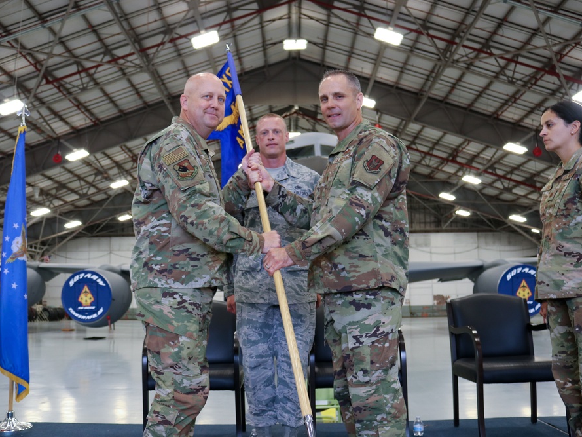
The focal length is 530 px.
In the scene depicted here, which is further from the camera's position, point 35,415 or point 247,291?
point 35,415

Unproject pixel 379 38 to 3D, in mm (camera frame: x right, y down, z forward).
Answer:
(1885, -3844, 11367)

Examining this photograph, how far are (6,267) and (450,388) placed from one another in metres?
4.47

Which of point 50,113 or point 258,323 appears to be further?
point 50,113

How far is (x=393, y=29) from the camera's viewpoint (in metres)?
12.6

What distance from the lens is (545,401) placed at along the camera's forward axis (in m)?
4.87

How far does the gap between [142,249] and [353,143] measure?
1.08 metres

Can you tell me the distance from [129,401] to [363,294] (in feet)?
11.7

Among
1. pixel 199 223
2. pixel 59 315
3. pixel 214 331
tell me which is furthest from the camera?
pixel 59 315

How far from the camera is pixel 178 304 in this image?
7.55 feet

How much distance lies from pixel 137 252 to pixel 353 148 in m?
1.09

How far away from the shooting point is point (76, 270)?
11.2m

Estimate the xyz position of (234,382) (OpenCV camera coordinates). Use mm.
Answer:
(-344, 989, 3196)

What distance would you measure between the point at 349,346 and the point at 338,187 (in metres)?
0.71

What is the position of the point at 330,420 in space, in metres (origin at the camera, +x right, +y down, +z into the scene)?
(0.33, 1.73, 4.53)

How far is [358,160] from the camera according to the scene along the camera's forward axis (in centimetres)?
237

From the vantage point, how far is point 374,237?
2396 mm

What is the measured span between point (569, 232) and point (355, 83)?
140 centimetres

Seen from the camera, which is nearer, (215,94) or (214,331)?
(215,94)

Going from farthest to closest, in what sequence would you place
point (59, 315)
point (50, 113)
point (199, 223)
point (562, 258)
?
point (59, 315), point (50, 113), point (562, 258), point (199, 223)

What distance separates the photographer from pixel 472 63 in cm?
1351

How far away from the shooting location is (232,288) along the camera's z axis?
3098mm

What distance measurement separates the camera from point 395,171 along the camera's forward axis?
238cm
